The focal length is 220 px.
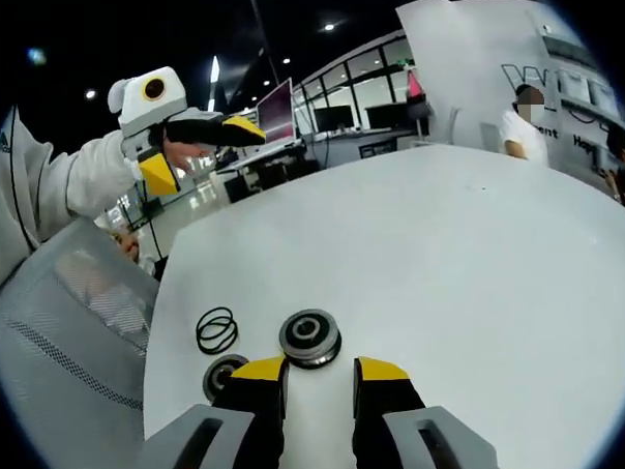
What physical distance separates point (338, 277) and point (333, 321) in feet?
0.24

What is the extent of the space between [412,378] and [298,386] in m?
0.07

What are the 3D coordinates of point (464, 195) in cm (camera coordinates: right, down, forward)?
(26.9, -7.6, 31.9)

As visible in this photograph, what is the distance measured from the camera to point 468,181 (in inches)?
14.70

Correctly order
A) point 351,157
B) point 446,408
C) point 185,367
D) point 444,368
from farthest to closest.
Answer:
point 351,157 > point 185,367 > point 444,368 > point 446,408

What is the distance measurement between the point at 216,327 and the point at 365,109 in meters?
3.58

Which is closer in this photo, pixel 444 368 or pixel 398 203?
pixel 444 368

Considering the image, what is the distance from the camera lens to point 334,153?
2140 millimetres

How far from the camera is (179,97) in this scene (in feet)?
0.55

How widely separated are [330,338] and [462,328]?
0.10m

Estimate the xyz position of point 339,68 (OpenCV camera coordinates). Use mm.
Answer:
(468, -3041, 3135)

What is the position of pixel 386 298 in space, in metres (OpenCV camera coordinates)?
(0.062, 0.054, 0.171)

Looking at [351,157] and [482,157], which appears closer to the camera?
[482,157]

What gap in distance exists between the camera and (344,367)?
0.412ft

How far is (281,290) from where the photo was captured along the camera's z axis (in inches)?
8.40

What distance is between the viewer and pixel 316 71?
11.005 feet

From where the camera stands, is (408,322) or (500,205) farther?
(500,205)

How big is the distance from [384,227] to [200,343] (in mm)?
255

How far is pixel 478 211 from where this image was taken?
0.26 m

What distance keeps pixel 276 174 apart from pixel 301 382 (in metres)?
3.44

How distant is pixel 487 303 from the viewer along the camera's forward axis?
13.0 cm

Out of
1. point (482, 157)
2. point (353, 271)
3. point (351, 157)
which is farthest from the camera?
point (351, 157)

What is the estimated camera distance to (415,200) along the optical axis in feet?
1.10
